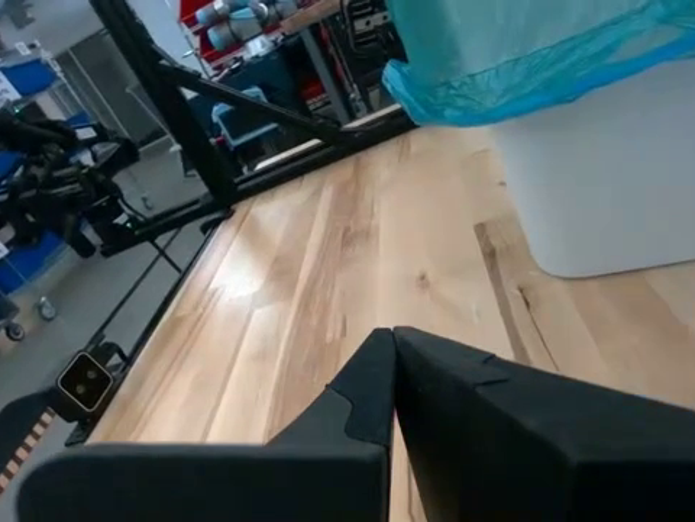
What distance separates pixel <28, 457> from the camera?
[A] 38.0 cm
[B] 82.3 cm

[A]

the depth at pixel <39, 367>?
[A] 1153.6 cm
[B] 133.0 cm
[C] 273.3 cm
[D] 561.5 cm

[C]

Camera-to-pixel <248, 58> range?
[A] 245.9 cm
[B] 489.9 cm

[A]

